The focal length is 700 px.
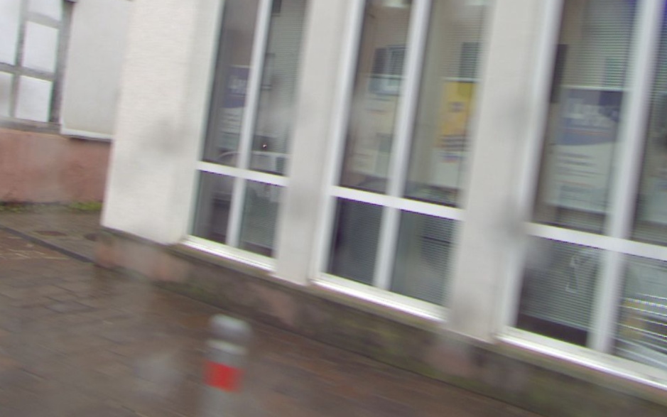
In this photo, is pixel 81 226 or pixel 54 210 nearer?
pixel 81 226

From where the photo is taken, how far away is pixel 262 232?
7127 millimetres

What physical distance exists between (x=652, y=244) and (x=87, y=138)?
10.5m

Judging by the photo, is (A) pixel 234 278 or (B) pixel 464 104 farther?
(A) pixel 234 278

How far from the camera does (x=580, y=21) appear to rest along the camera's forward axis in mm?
5192

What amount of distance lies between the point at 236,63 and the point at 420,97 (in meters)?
2.52

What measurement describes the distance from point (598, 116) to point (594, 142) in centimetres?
18

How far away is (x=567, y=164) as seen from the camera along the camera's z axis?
524 cm

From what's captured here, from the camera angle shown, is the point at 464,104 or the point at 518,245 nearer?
the point at 518,245

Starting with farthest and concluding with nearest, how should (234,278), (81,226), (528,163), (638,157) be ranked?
(81,226), (234,278), (528,163), (638,157)

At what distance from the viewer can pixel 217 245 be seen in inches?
278

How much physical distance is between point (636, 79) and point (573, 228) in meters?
1.04

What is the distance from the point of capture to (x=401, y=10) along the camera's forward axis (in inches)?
241

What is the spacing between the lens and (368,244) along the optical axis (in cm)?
637

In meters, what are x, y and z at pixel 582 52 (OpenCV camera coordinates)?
(1.86, -1.12, 5.20)

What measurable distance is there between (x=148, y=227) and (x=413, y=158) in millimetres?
3077

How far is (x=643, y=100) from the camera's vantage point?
464 cm

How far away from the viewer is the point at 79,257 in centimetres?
860

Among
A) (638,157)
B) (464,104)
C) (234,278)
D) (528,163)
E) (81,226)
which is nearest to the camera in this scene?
(638,157)

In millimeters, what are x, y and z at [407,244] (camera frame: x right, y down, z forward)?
(625, 287, 5952)

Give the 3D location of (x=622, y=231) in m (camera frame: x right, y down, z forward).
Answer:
(1.93, 0.14, 4.71)

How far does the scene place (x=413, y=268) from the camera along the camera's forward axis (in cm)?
610

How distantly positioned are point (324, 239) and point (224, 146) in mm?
1831
